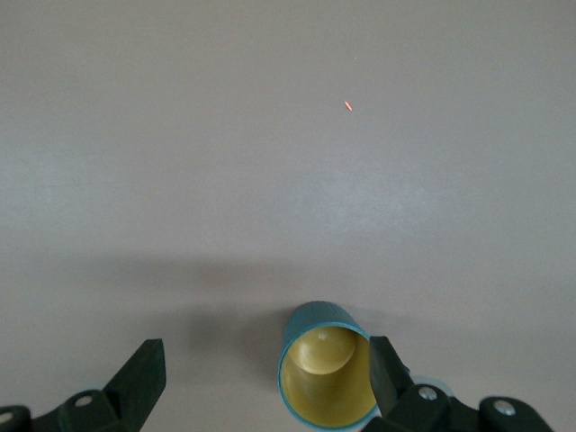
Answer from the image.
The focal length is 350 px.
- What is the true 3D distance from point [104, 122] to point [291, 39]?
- About 21.2 centimetres apart.
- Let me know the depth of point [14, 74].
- Close to 36.4 centimetres.
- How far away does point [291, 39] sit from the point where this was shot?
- It's roughly 36.0 centimetres from the lens.
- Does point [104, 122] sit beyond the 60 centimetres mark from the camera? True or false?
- false
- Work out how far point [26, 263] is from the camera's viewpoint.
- It's 35.6 centimetres away.
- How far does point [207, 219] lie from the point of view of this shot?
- I'd say 35.4 centimetres.
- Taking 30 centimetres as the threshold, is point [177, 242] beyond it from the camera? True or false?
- true
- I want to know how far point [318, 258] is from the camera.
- Around 35.1 centimetres.
